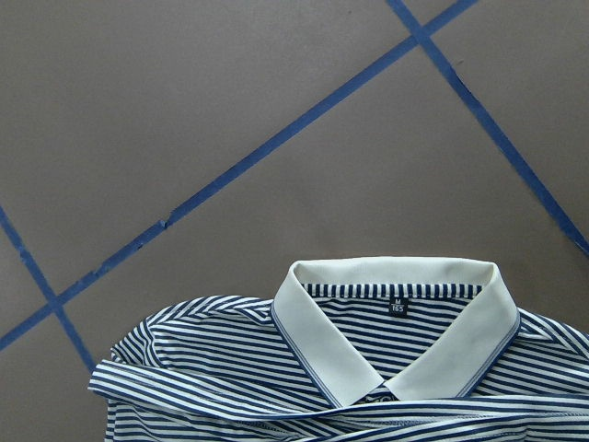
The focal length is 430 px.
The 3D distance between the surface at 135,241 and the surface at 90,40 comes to 19.1 centimeters.
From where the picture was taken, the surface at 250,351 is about 34.5 centimeters away.
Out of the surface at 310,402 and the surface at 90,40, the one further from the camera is the surface at 90,40.
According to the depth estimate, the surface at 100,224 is 38.0 centimeters from the camera.
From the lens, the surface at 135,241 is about 37.4 centimeters away.
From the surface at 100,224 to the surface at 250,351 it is 17.5 centimeters.
